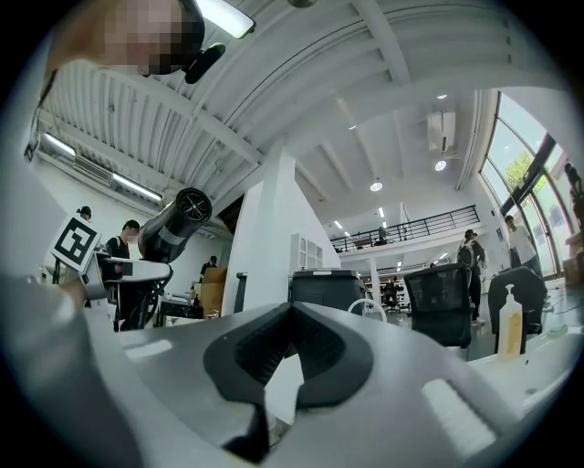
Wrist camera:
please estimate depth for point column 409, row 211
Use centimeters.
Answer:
529.4 cm.
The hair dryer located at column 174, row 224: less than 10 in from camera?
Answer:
Yes.
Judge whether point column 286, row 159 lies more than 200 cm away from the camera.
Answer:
No.
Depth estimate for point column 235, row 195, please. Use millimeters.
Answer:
2271 mm.
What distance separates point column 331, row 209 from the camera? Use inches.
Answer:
289.2 in.
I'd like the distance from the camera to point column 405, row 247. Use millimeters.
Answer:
4834 mm.
